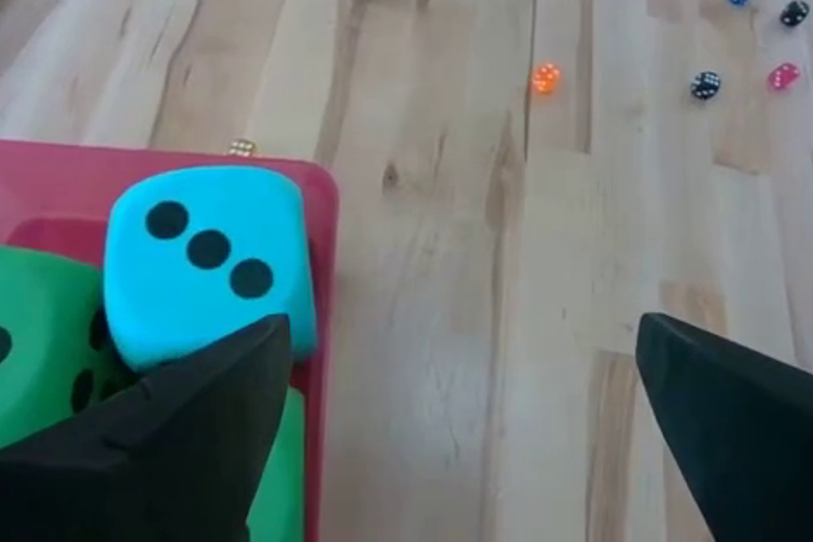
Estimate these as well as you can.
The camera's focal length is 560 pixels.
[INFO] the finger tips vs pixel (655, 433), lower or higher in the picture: higher
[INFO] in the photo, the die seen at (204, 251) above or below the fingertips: above
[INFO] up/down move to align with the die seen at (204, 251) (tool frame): down by 27 mm
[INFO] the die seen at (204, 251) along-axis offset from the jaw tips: 112 mm
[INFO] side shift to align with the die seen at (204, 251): left by 96 mm
